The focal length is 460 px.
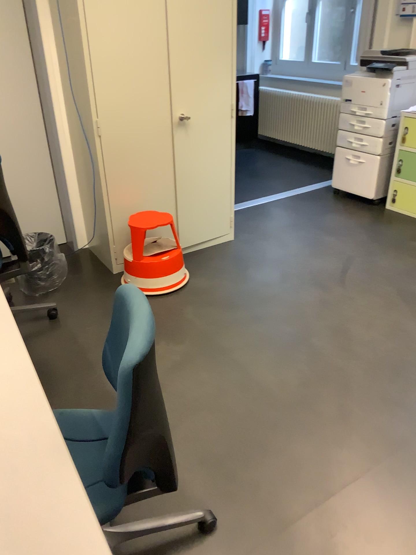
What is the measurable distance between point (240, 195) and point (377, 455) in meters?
3.08

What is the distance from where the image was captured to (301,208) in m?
4.14

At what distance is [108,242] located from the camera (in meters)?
3.08

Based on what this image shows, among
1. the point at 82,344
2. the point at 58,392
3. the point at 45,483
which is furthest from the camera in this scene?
the point at 82,344

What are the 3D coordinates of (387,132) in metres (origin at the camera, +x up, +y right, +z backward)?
(1.17, 1.52, -3.88)

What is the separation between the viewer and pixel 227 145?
127 inches

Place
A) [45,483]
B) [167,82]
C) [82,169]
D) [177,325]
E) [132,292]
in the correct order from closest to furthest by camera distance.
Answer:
[45,483] → [132,292] → [177,325] → [167,82] → [82,169]

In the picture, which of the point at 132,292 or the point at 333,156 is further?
the point at 333,156

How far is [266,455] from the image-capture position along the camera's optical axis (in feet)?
5.78

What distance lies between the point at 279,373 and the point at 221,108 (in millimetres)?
1814

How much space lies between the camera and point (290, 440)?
1826 millimetres

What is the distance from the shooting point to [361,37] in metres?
3.98

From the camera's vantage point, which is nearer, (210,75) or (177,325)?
(177,325)

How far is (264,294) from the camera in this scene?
111 inches

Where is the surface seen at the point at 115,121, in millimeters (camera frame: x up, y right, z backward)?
(876, -539, -2684)

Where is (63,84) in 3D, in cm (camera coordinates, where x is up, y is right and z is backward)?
(109, -84, -268)

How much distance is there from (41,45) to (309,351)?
2.38 metres

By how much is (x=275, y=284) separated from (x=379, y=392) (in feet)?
3.45

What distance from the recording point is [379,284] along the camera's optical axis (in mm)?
2908

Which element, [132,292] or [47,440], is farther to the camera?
[132,292]

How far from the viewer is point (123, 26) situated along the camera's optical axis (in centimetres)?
251

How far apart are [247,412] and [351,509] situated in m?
0.55

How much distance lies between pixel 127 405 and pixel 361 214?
3.46 m
